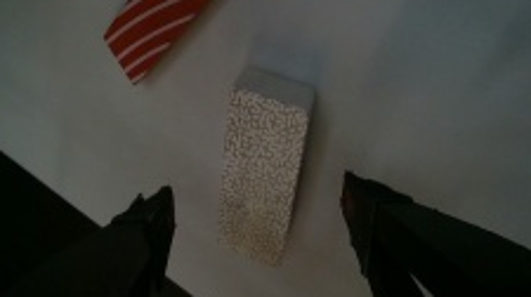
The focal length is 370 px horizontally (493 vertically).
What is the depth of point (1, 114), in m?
0.266
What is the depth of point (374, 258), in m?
0.123
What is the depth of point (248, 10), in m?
0.180
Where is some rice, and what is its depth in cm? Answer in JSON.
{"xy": [265, 163], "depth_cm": 17.9}
